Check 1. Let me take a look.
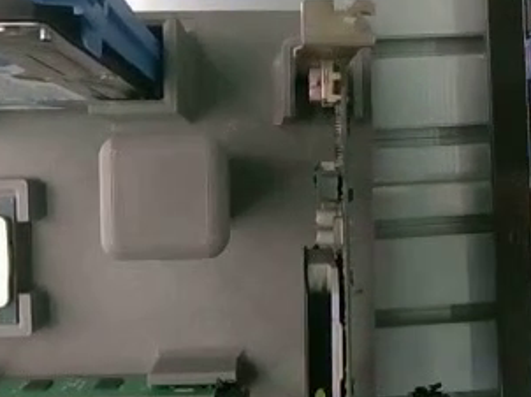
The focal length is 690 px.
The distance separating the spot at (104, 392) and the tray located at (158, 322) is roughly 4 cm.
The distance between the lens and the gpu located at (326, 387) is 23 cm.
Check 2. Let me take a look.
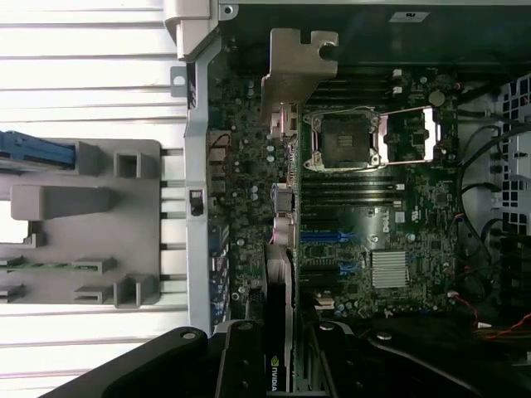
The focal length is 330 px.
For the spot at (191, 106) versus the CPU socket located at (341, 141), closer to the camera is the spot at (191, 106).
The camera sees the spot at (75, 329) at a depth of 41 cm.
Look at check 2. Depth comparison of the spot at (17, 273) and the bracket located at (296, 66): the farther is the spot at (17, 273).
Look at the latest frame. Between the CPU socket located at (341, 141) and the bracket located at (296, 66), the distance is 29 cm.
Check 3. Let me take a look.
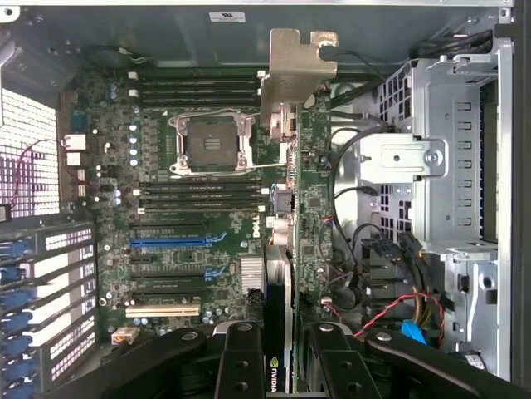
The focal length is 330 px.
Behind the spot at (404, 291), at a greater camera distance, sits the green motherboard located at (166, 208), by 6 cm.
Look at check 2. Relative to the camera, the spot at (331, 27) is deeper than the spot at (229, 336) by 20 cm.
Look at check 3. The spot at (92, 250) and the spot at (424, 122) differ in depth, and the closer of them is the spot at (424, 122).
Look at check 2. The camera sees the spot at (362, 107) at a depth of 39 cm.
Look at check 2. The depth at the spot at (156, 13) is 40 cm.
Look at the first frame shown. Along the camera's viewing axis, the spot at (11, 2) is 15 cm out.
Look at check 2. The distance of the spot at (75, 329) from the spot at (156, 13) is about 41 cm.
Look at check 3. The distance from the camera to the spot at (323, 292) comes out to 40 cm.
